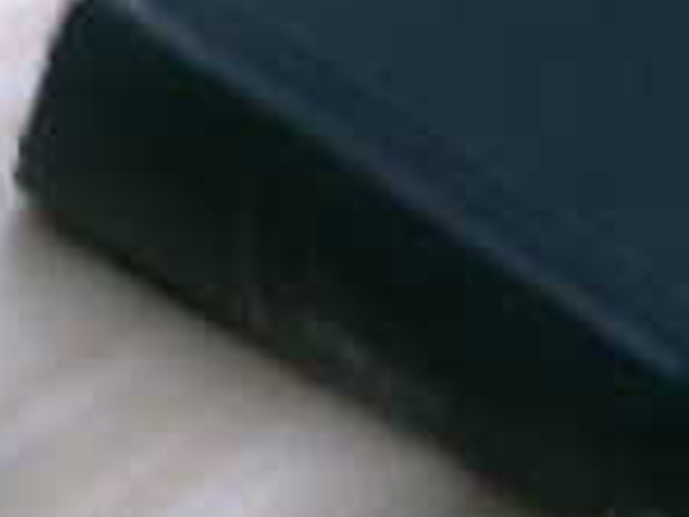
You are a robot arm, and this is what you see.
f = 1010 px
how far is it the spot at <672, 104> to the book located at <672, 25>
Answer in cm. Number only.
1.1
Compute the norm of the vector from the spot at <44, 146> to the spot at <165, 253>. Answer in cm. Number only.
1.8
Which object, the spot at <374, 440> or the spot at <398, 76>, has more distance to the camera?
spot at <374, 440>
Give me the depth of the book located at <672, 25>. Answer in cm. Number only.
11.1
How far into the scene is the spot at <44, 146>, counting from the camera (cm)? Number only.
10.8
